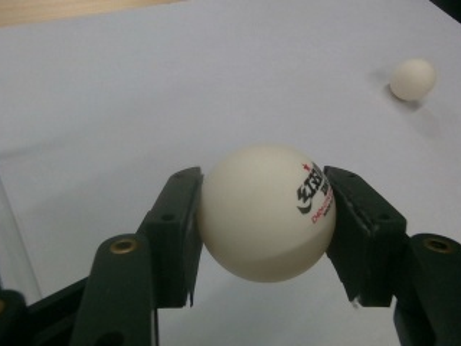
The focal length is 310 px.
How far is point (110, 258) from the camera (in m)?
0.063
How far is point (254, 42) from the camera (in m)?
0.311
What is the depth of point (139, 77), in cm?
24.9
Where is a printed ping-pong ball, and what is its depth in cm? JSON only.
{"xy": [267, 209], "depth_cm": 6.2}
